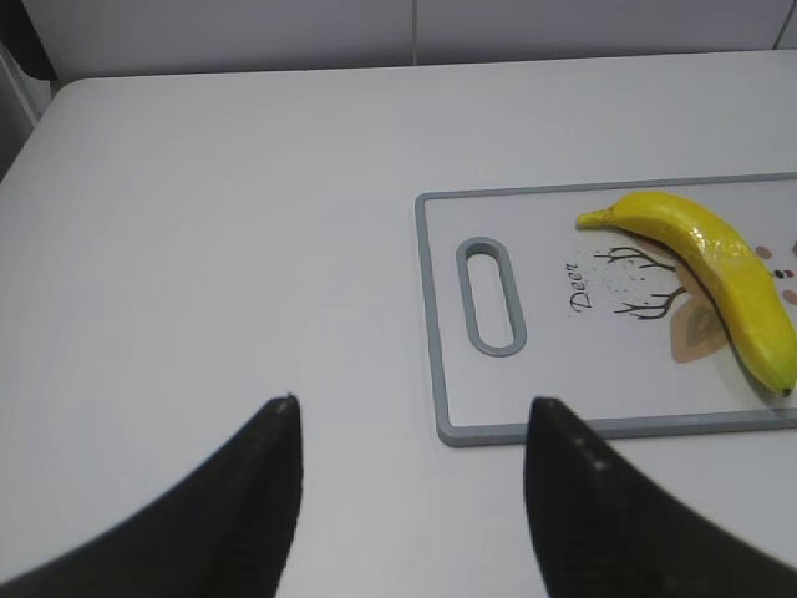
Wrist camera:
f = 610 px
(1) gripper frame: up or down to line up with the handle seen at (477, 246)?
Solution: Down
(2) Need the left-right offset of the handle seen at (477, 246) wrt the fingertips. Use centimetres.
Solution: 5.5 centimetres right
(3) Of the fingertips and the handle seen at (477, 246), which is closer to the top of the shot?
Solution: The handle seen at (477, 246)
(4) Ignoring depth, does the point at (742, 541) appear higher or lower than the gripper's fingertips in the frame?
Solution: Lower
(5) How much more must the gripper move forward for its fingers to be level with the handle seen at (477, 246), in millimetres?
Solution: About 351 millimetres
